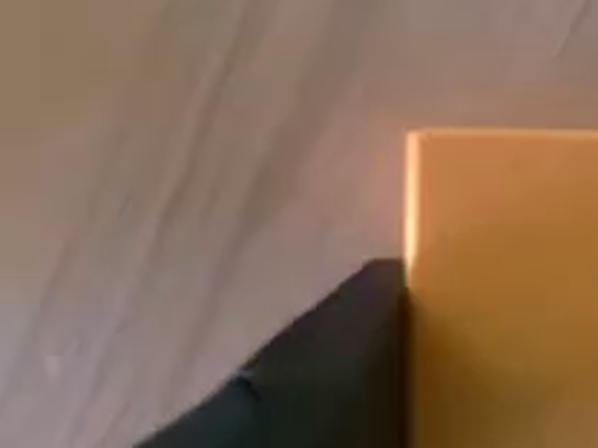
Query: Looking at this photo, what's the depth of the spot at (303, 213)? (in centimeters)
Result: about 10.8 cm
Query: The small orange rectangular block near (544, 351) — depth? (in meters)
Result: about 0.092 m
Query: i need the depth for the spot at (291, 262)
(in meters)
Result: about 0.110 m
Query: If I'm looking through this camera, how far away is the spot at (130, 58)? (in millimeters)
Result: about 111 mm
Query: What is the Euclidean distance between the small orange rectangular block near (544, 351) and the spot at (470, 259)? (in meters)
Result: about 0.012 m
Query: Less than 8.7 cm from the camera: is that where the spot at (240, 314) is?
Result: no
